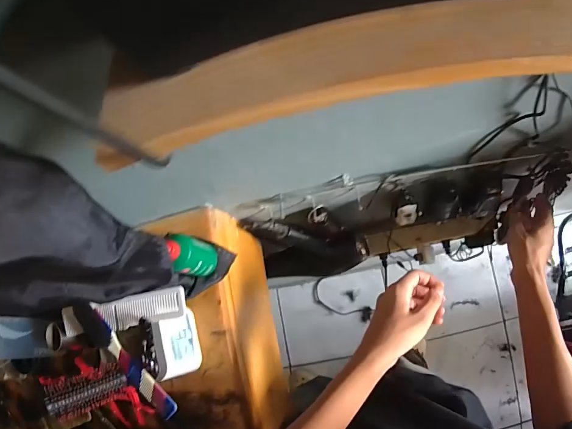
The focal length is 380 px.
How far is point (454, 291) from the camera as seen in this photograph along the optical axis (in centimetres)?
119.2

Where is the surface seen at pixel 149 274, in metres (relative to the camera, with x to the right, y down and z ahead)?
(-0.141, 0.058, 0.361)

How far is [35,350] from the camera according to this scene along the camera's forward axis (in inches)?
17.75

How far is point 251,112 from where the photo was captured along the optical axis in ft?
0.453

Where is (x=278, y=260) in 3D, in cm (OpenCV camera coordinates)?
(-1.6, 9.0, 74.1)

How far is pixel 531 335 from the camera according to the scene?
1.163ft

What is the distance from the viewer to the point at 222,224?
516 millimetres

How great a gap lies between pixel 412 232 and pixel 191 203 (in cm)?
42.8

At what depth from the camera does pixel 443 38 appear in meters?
0.123

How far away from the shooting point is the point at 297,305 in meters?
1.348

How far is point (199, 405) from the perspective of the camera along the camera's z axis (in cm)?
42.6

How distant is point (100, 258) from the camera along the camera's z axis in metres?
0.266

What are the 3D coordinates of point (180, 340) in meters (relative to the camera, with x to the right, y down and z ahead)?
(-0.127, 0.143, 0.408)
